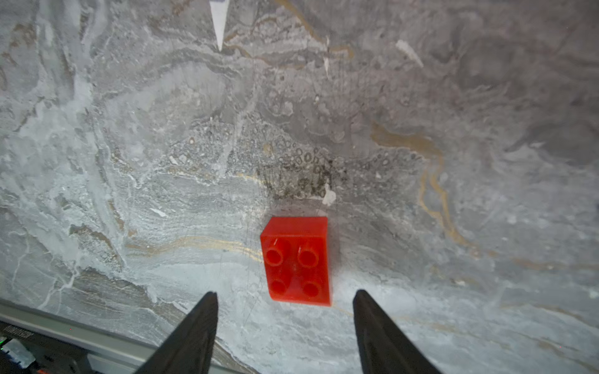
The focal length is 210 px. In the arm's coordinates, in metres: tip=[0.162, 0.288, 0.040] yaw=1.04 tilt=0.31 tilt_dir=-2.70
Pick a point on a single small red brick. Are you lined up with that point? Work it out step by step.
Single small red brick: at (296, 262)
Going straight down, the gripper lands at: (295, 283)
Offset right in the picture ≈ 0.001 m
Offset up in the picture ≈ 0.011 m
Picture right, in the arm's axes = (cos(yaw), sin(yaw)) = (cos(1.04), sin(1.04)) = (0.506, 0.862)
Picture up, in the arm's axes = (-sin(yaw), cos(yaw)) = (-0.862, 0.506)
Move = offset right × picture right + offset up × picture up = 0.001 × (0.506, 0.862) + 0.011 × (-0.862, 0.506) = (-0.009, 0.006) m
Target = tip + move = (0.162, 0.288) + (-0.009, 0.006) = (0.153, 0.294) m
Length of the move = √((-0.009)² + 0.006²) = 0.011 m
Lined up (within 0.02 m)? 0.011 < 0.02, so yes
